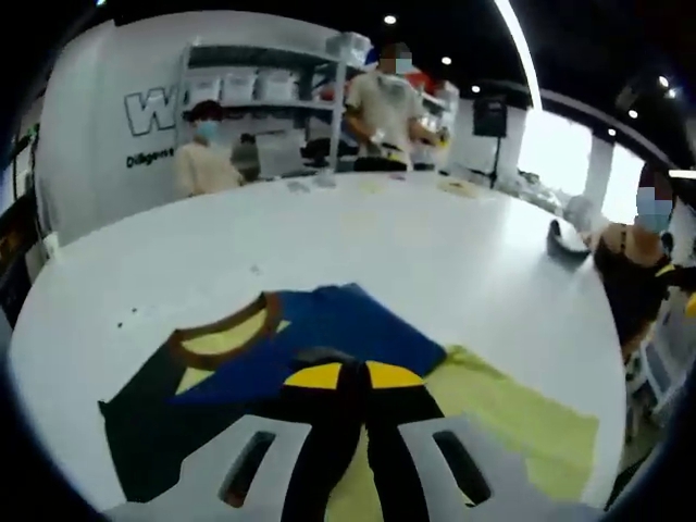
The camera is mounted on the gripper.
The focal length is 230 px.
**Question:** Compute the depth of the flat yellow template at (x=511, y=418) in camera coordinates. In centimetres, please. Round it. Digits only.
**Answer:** 14

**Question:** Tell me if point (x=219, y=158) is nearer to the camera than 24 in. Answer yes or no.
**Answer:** No.

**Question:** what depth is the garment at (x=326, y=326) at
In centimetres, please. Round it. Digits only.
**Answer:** 24

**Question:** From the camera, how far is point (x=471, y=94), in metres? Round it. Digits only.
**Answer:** 3.68

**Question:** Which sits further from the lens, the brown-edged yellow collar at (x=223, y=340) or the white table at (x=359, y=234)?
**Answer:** white table

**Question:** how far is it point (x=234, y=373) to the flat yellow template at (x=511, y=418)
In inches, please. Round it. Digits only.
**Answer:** 11

